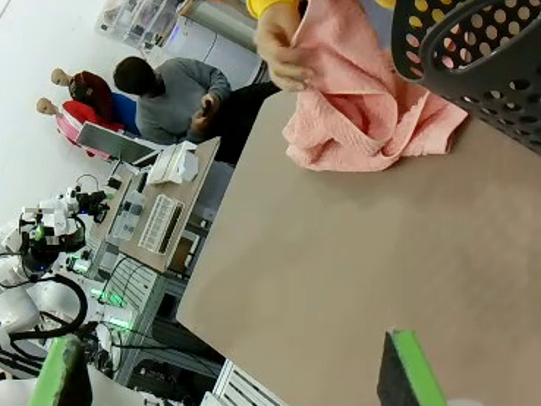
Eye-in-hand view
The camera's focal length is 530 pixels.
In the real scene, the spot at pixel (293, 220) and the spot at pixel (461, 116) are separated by 376 millimetres, point to point.
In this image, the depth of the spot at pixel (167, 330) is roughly 2185 millimetres.
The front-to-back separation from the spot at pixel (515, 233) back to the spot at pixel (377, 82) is 233 millimetres.
